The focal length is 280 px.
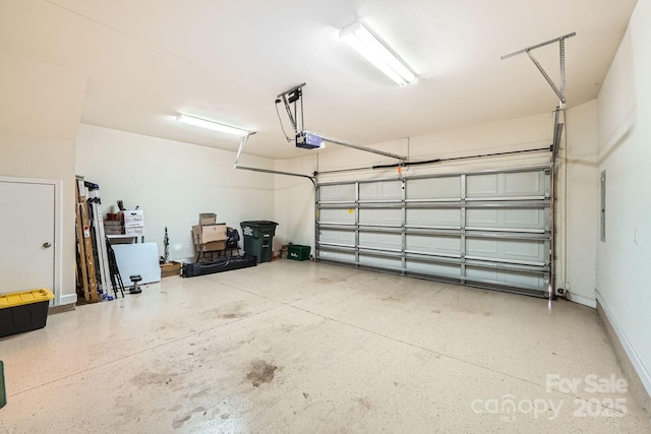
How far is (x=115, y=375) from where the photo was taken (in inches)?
86.0

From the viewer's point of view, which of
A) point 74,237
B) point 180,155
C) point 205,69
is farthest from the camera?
point 180,155

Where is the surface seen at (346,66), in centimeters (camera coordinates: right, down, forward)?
(22, -155, 291)

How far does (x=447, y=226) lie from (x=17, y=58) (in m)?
6.04

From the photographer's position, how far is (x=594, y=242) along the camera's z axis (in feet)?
12.5

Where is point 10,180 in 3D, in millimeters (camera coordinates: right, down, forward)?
(-3663, -426, 3281)

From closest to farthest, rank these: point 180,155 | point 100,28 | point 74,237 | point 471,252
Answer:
point 100,28
point 74,237
point 471,252
point 180,155

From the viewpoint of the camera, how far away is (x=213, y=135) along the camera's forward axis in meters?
5.61

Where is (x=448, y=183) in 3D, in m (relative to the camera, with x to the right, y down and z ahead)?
(2.25, -0.62, 5.17)

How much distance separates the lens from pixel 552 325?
3.17 metres

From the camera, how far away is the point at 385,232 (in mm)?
6031

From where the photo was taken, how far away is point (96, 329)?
3047 mm

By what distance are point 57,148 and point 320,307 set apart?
155 inches

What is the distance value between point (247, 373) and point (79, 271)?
352 cm

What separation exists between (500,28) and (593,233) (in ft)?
10.5

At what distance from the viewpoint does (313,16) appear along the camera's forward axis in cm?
218

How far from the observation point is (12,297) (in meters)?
3.07

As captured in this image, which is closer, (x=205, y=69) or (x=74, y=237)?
(x=205, y=69)

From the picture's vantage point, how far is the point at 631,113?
2.27 meters

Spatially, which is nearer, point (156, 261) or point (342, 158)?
point (156, 261)

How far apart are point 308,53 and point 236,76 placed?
98 centimetres

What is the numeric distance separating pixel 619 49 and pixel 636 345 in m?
2.50
